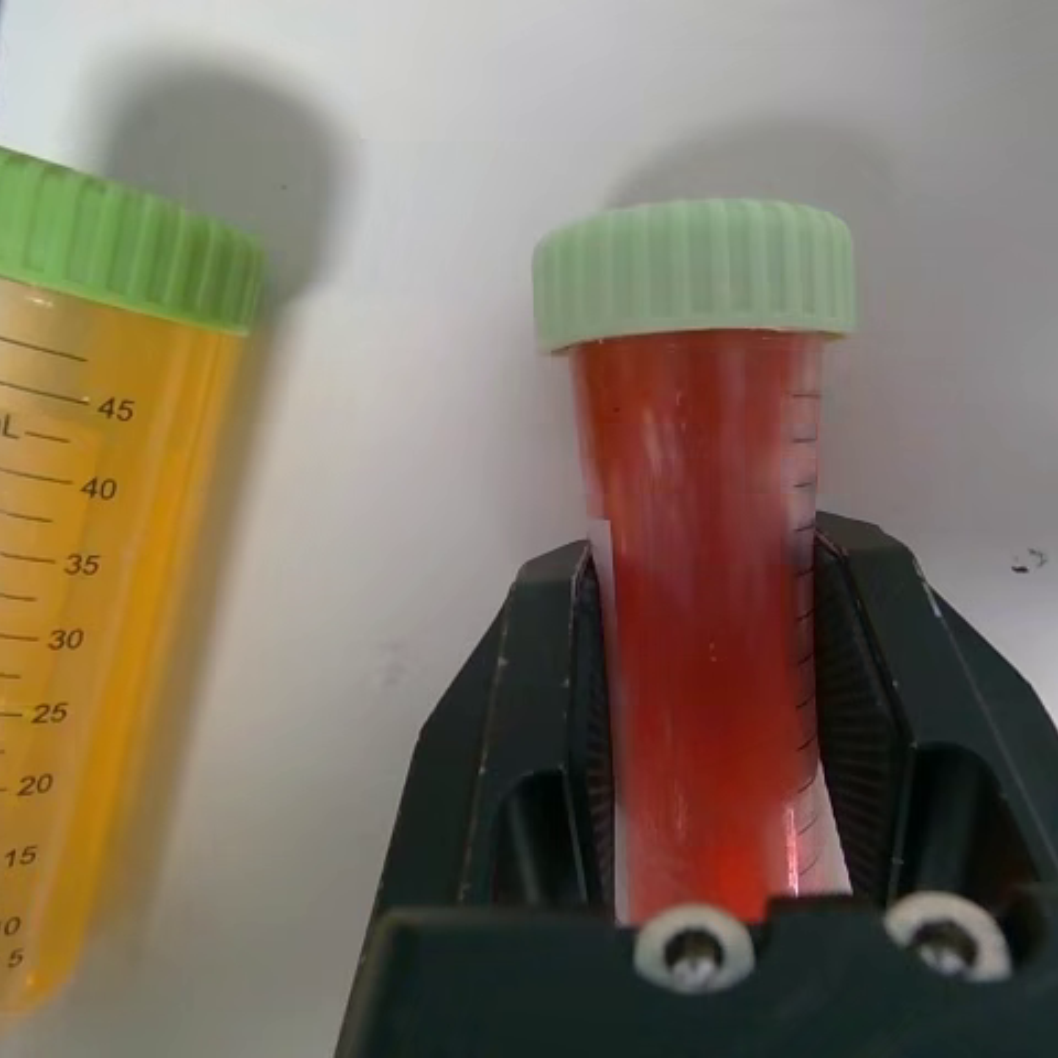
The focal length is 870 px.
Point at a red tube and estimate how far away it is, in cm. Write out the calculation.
Location: (699, 419)
Opposite edges: (607, 627), (810, 623)
Size in pixels = √((810 - 607)² + (627 - 623)²) = 203 px
Physical size ≈ 2.0 cm
Depth = focal length × physical size / size in pixels = 870 × 2.0 / 203 = 8.6 cm
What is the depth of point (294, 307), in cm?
10.7
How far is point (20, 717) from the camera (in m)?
0.097
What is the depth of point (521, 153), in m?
0.103
